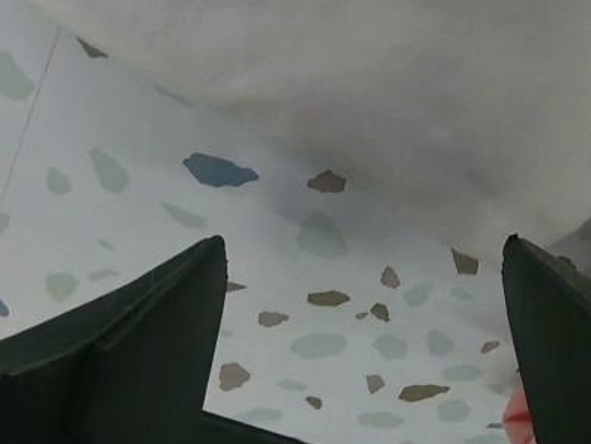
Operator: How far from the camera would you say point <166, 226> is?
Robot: From where the picture was taken, point <166, 226> is about 182 millimeters away.
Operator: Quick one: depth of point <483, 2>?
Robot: Point <483, 2> has a depth from the camera of 122 millimeters.
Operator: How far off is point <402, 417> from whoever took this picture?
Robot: From where the picture was taken, point <402, 417> is about 250 millimeters away.
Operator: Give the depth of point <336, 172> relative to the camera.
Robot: Point <336, 172> is at a depth of 160 millimeters.
